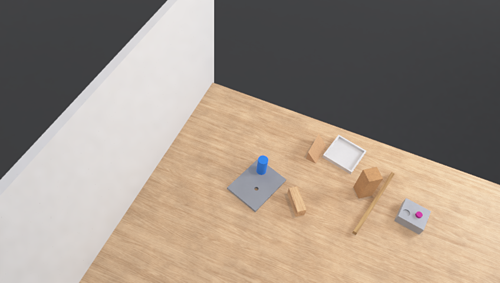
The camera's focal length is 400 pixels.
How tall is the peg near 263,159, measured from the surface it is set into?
Around 6 cm.
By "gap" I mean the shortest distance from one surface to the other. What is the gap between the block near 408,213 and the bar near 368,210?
Around 6 cm.
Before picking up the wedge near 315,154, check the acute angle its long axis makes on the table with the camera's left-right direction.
Around 61 deg.
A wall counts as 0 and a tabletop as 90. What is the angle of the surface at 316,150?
Around 43 deg.
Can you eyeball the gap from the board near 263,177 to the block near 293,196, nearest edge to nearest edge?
Around 3 cm.
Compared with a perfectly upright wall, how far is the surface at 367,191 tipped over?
Around 0 deg.
